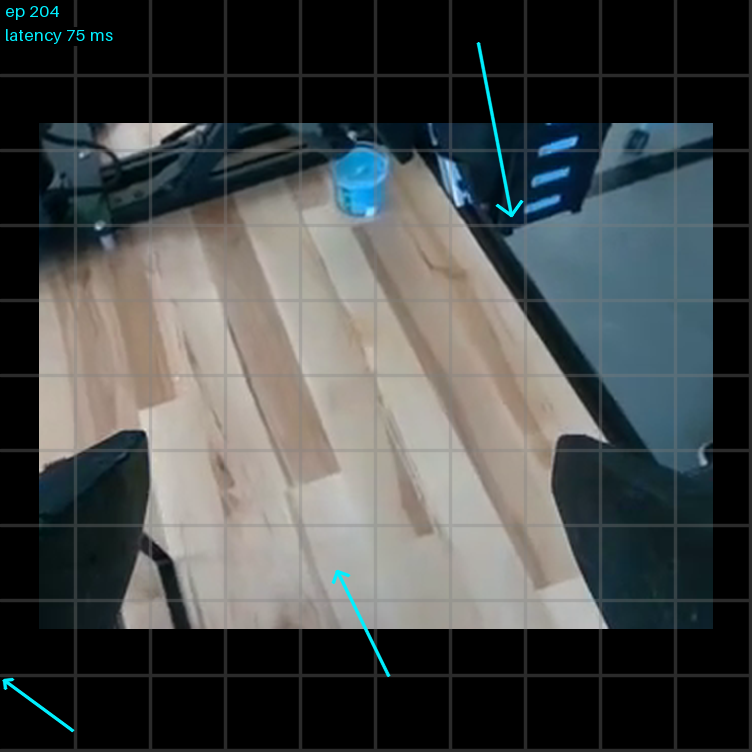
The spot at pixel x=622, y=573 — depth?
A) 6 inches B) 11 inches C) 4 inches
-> C) 4 inches
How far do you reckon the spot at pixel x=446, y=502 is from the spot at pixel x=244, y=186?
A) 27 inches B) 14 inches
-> B) 14 inches
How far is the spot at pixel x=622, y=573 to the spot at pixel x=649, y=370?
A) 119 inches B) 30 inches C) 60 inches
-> C) 60 inches
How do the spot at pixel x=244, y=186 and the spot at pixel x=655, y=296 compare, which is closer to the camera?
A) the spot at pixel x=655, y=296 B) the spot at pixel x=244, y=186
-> B) the spot at pixel x=244, y=186
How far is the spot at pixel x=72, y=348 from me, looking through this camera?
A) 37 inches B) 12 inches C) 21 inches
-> C) 21 inches
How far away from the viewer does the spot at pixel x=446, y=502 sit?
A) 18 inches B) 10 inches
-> A) 18 inches
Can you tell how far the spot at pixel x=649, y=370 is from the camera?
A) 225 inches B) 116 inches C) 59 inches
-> C) 59 inches
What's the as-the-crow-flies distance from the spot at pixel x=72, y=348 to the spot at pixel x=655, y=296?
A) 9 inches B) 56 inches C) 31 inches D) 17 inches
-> B) 56 inches
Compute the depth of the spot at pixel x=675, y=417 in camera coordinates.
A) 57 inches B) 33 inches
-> A) 57 inches
